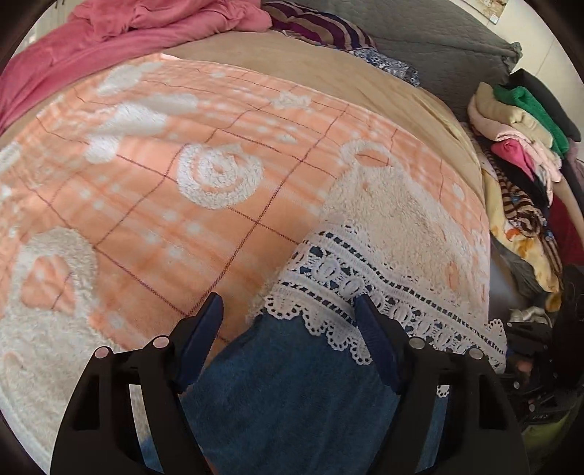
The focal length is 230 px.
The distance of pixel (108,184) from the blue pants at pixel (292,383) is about 18.1 centimeters.
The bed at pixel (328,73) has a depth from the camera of 35.7 centimeters.
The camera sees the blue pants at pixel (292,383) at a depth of 8.7 centimeters.
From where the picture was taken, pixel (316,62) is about 39.3 centimeters away.
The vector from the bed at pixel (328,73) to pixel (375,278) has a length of 43.5 centimeters.
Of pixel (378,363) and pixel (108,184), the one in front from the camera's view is pixel (378,363).
